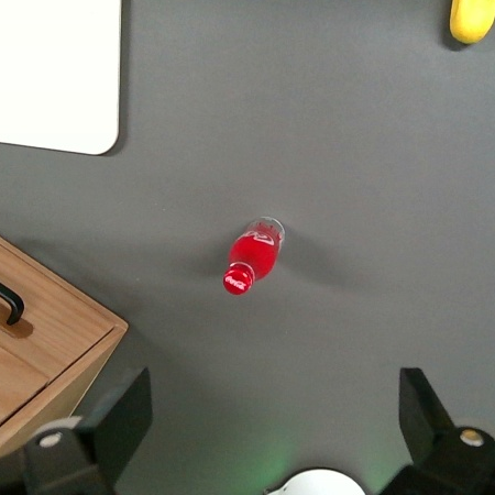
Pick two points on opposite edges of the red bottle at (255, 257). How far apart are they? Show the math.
Actual size ≈ 5.1 cm
Opposite edges: (232, 245), (272, 266)
Size in the image = √((272 − 232)² + (266 − 245)²) = 45 px
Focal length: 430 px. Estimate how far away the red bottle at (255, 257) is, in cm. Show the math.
Depth = focal length × actual size ÷ size in the image = 430 × 5.1 ÷ 45 = 48.7 cm
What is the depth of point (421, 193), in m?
0.569
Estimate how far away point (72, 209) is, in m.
0.602
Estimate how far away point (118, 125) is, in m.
0.568
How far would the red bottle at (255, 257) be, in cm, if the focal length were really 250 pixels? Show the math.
Depth = focal length × actual size ÷ size in the image = 250 × 5.1 ÷ 45 = 28.3 cm
